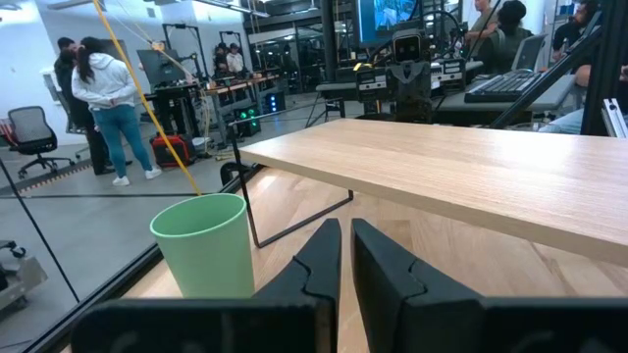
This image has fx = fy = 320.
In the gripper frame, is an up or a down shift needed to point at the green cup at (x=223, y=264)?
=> down
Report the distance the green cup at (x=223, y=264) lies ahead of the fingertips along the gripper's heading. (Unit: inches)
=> 5.5 inches
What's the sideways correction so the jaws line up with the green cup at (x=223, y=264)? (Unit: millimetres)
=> left: 93 millimetres
